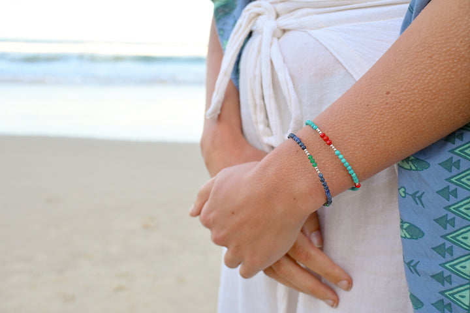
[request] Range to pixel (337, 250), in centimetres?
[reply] 57.0 cm.
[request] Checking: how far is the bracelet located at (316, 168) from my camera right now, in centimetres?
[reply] 49.2 cm.
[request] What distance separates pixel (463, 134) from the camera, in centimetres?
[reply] 46.7 cm.
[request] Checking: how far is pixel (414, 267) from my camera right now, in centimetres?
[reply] 49.4 cm.
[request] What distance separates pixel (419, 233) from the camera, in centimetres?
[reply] 48.9 cm.
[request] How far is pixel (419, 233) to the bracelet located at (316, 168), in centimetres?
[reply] 9.0 cm.
